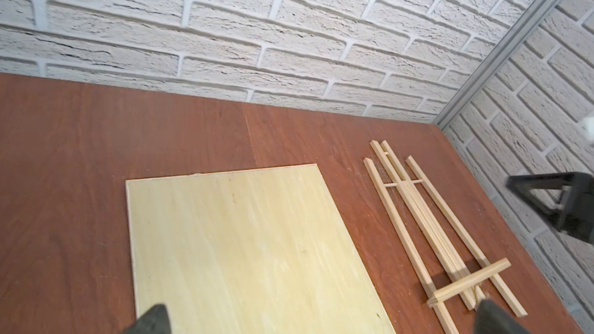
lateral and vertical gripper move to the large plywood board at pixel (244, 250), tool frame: 10.7 cm left, then 22.6 cm down
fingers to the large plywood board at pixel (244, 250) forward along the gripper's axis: 24.2 cm
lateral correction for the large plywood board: left
